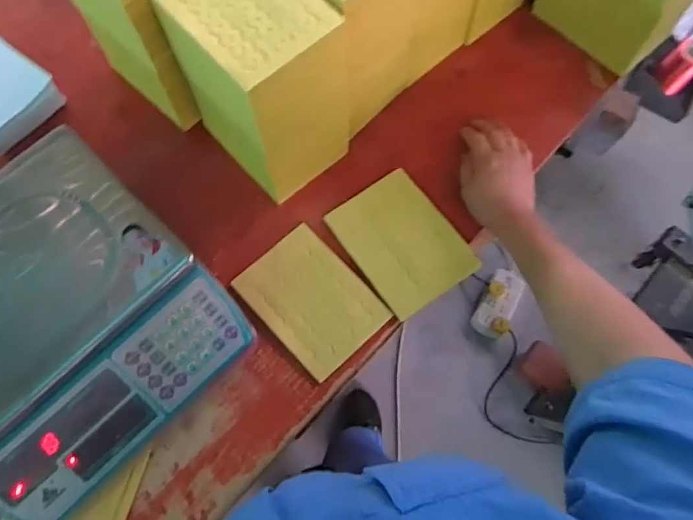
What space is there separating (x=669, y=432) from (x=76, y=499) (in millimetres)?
507

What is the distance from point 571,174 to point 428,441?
1.067 m

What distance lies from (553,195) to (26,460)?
1.805m

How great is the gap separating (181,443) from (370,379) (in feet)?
2.942

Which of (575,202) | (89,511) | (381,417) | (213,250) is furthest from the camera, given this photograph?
(575,202)

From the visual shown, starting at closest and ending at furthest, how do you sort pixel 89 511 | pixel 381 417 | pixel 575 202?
pixel 89 511 < pixel 381 417 < pixel 575 202

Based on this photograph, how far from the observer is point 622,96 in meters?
1.573

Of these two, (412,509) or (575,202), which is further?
(575,202)

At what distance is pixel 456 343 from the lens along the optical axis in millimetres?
1466

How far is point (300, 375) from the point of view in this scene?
55.9 cm

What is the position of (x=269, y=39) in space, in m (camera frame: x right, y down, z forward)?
(-0.072, -0.204, 0.453)

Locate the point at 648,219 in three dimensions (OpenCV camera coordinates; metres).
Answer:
(0.949, -0.127, 1.644)

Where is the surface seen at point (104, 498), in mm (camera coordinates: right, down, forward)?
(-249, 244, 489)

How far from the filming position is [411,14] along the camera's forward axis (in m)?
0.577

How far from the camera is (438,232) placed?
0.613 metres

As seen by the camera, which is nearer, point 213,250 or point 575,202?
point 213,250

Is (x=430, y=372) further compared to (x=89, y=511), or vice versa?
(x=430, y=372)

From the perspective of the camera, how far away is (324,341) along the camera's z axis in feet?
1.869

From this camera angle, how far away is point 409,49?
0.621 m

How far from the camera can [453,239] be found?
2.000 feet

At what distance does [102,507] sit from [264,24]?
505 mm

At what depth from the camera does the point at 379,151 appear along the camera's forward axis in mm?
659

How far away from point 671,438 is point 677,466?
2.4 centimetres
